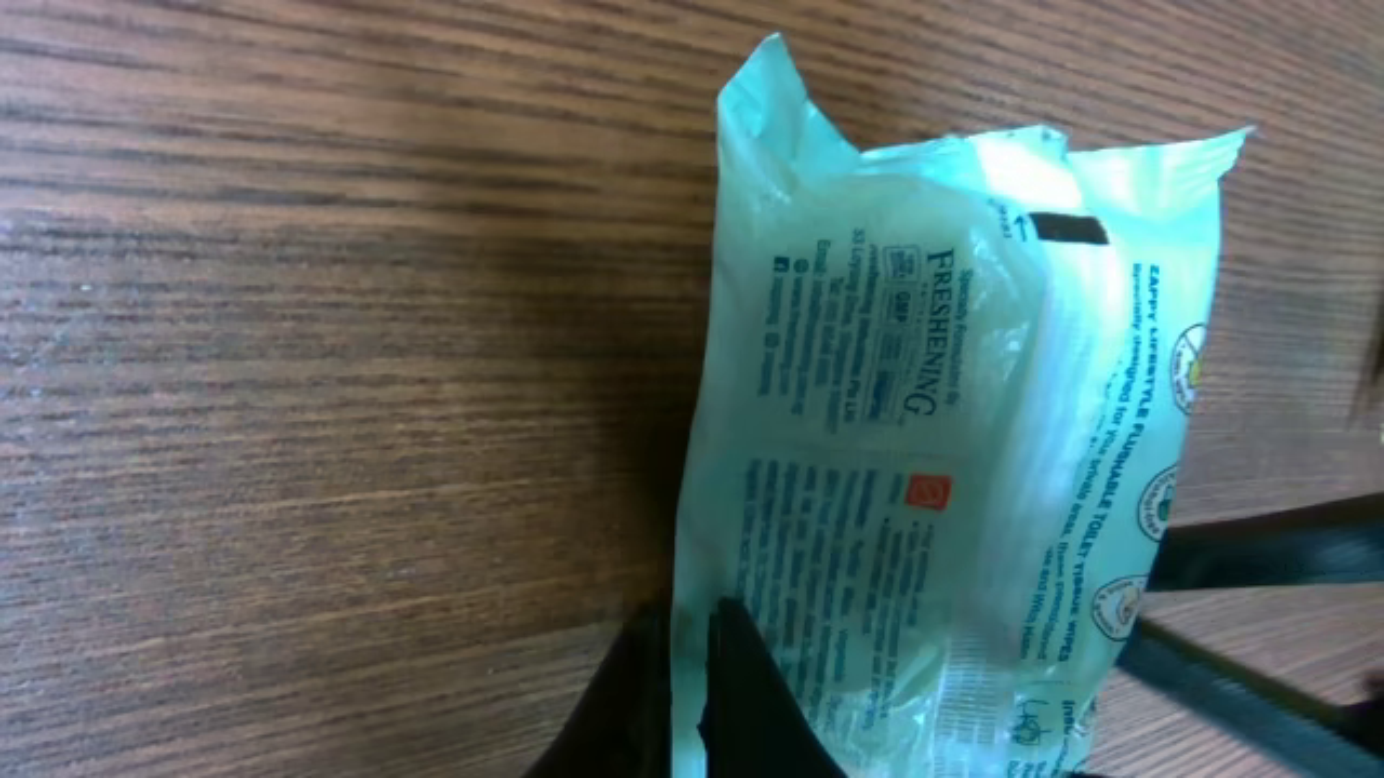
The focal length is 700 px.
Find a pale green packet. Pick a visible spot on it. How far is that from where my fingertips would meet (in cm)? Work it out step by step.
Where the fingertips would meet: pixel (687, 638), depth ≈ 9.5 cm
Pale green packet: pixel (963, 279), depth ≈ 8.3 cm
Ahead = object depth - fingertip depth = 8.3 - 9.5 = -1.2 cm
Right of the fingertips ≈ 3.3 cm
Down from the fingertips ≈ -4.7 cm
Total distance = sqrt(ahead^2 + right^2 + down^2) = sqrt((-1.2)^2 + 3.3^2 + (-4.7)^2) = 5.9 cm
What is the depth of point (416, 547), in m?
0.09
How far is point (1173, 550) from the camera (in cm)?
11.7
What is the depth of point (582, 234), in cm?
9.1
